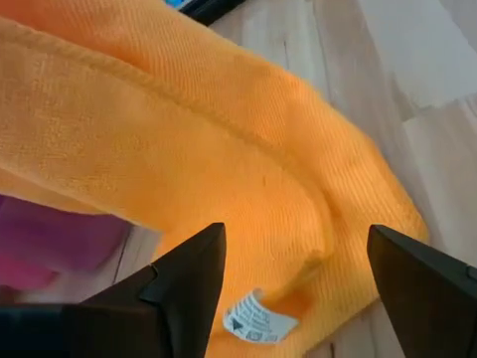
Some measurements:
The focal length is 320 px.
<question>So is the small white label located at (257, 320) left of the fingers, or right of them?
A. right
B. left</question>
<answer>B</answer>
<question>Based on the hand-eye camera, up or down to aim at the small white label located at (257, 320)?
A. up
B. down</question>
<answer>B</answer>
